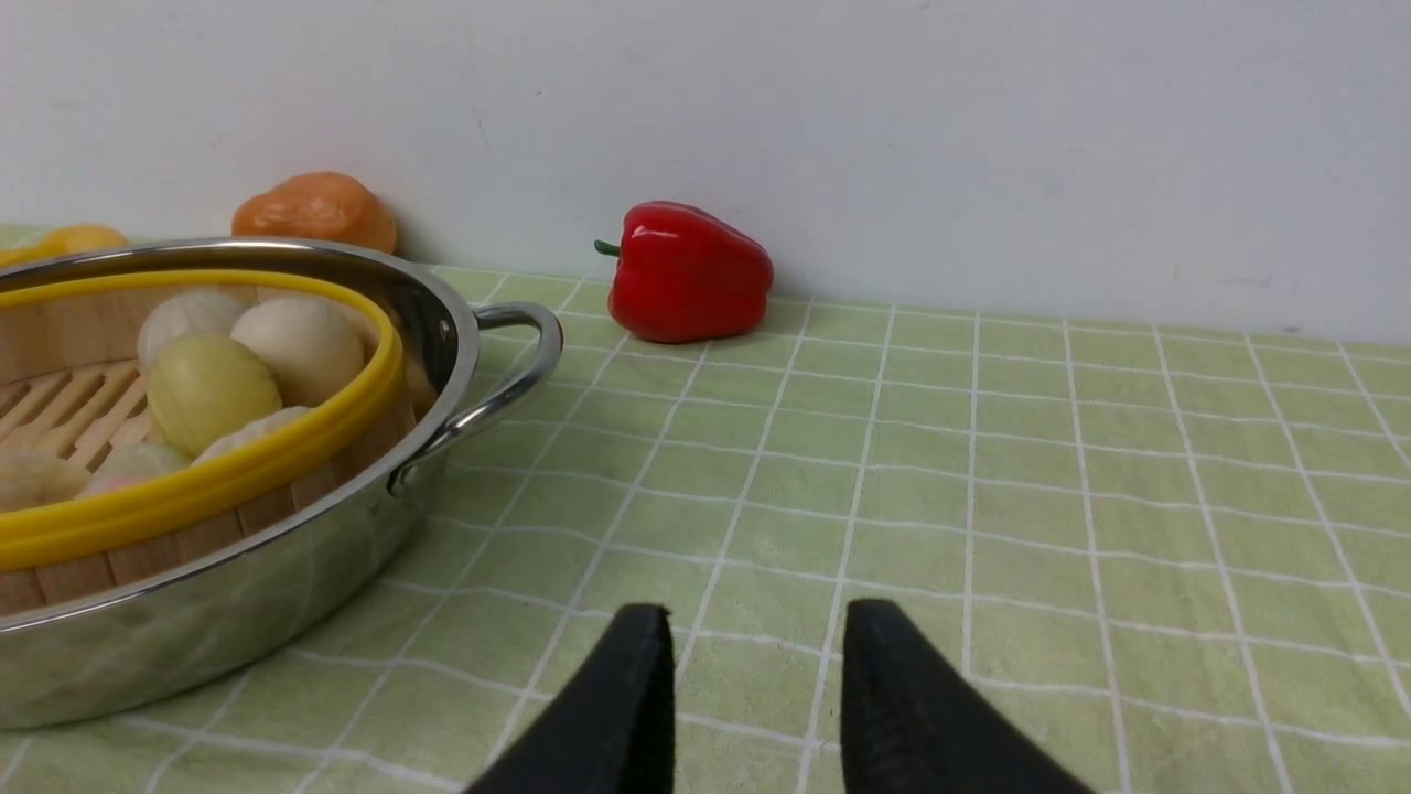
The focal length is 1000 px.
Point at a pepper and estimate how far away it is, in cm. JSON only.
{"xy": [692, 279], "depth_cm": 53.0}
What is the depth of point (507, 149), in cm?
59.9
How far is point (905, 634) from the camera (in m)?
0.106
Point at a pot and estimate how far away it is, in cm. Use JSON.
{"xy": [105, 652], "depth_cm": 29.9}
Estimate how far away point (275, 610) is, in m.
0.334
